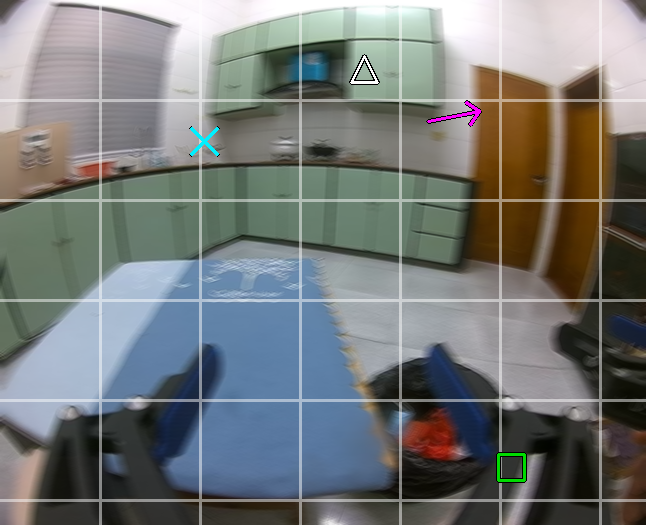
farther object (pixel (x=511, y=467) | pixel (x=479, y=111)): pixel (x=479, y=111)
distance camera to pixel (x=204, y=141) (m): 2.62
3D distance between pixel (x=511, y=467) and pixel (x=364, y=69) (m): 2.60
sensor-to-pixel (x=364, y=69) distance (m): 1.95
